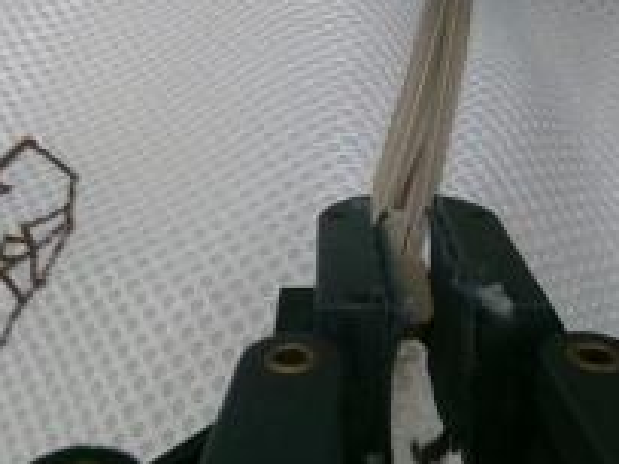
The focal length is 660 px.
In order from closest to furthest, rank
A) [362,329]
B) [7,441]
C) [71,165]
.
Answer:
[362,329] < [7,441] < [71,165]

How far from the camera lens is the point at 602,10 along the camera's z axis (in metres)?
0.183

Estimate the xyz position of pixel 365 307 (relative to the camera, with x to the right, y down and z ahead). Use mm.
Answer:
(7, 9, 78)

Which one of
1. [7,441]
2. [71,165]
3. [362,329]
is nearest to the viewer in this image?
[362,329]

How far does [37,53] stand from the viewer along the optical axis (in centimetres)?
18.3

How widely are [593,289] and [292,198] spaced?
75mm

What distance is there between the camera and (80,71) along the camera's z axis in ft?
0.594

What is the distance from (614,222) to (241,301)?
9.5 cm

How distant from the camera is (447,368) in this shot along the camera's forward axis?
8.6cm

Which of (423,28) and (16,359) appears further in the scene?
(423,28)

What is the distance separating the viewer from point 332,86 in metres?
0.180

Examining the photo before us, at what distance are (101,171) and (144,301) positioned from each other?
0.124 ft

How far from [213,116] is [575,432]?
0.135m

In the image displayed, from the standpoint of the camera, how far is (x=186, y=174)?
16.7cm

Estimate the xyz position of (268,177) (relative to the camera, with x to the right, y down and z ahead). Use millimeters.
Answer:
(-10, -14, 166)

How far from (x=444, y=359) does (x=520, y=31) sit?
0.129m

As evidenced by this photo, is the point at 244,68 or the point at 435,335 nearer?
the point at 435,335

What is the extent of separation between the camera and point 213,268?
6.07 inches

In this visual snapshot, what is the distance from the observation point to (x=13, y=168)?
16.6 cm

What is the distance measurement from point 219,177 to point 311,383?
0.105 m

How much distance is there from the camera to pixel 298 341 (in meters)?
0.075

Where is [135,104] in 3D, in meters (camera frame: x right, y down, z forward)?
(-0.046, -0.034, 0.177)
